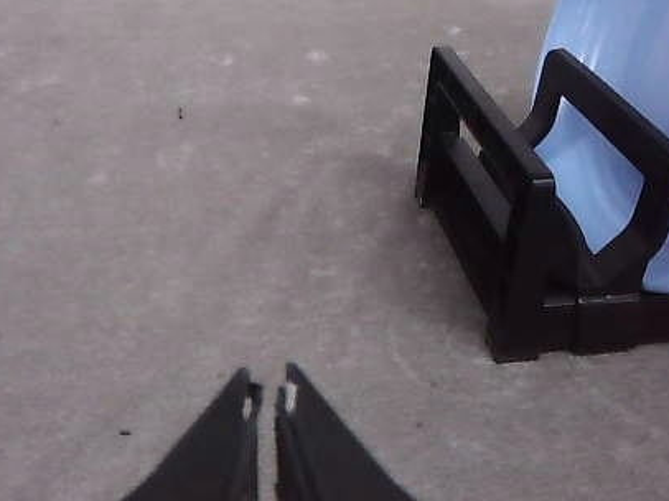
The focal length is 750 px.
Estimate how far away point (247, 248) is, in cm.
34.7
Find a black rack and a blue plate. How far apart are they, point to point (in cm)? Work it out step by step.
Black rack: pixel (551, 294), depth ≈ 28.0 cm
Blue plate: pixel (664, 9), depth ≈ 33.4 cm
Offset in the image plane ≈ 14.0 cm
Depth offset = 33.4 - 28.0 = 5.4 cm
Distance = √(offset in the image plane² + depth offset²) = √(14.0² + 5.4²) = 15.0 cm
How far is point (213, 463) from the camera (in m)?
0.090
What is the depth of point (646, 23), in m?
0.341
